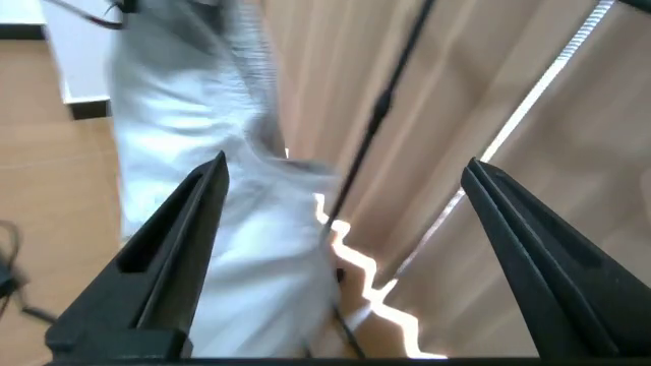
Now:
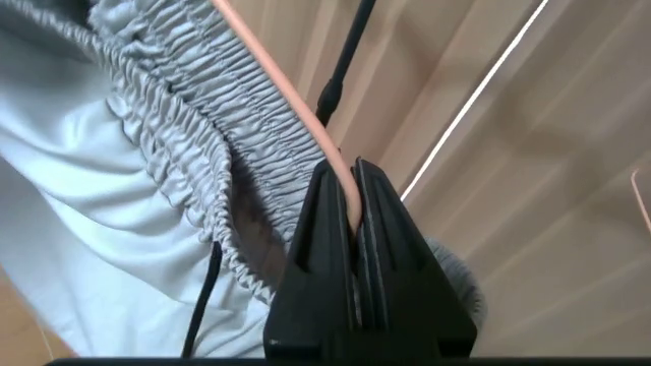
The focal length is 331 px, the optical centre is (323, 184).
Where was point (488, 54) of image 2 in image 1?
[531, 77]
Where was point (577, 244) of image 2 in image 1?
[621, 262]
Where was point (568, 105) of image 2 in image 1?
[607, 123]
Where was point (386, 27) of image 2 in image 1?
[440, 55]
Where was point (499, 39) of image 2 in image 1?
[541, 64]
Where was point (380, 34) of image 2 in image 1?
[436, 60]
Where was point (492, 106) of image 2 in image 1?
[535, 124]
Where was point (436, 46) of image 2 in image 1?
[484, 70]
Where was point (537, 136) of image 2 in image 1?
[578, 153]
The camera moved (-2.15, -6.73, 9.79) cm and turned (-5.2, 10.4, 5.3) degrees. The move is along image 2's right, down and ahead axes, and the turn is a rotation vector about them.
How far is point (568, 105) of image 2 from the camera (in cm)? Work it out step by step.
Match in image 1: (607, 123)
Lens distortion: small
Corrected for the turn = (607, 123) rotated by (5.2, -10.4, -5.3) degrees = (514, 80)
Parallax in x = 514 - 568 = -54 px
Pixels from centre = 514 - 323 = 191 px
Depth = (focal length × move right - pixels from centre × move ahead) / parallax = (331 × (-2.15) - 191 × 9.79) / (-54) = (-711.65 - 1869.89) / (-54) = -2581.54 / (-54) = 47.8 cm
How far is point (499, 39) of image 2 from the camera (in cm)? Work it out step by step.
Match in image 1: (541, 64)
Lens distortion: small
Corrected for the turn = (541, 64) rotated by (5.2, -10.4, -5.3) degrees = (457, 26)
Parallax in x = 457 - 499 = -42 px
Pixels from centre = 457 - 323 = 134 px
Depth = (focal length × move right - pixels from centre × move ahead) / parallax = (331 × (-2.15) - 134 × 9.79) / (-42) = (-711.65 - 1311.86) / (-42) = -2023.51 / (-42) = 48.2 cm
